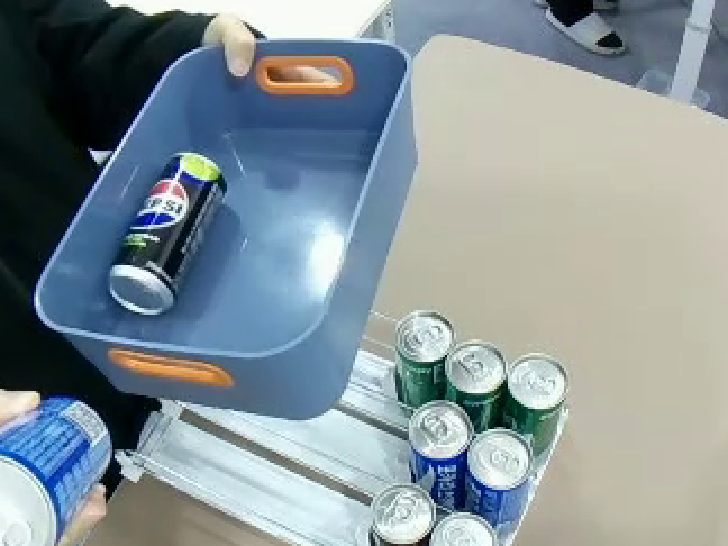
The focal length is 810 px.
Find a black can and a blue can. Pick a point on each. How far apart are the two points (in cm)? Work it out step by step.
Black can: pixel (167, 230), depth ≈ 56.5 cm
Blue can: pixel (497, 490), depth ≈ 61.9 cm
Offset across the image ≈ 31.4 cm
Depth offset = 61.9 - 56.5 = 5.4 cm
Total distance = √(offset across the image² + depth offset²) = √(31.4² + 5.4²) = 31.9 cm
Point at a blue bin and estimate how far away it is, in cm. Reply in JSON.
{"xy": [261, 326], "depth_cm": 58.1}
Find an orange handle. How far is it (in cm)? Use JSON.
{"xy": [277, 84], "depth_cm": 62.1}
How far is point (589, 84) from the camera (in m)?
1.02
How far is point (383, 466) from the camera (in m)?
0.78
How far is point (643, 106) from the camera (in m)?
0.99
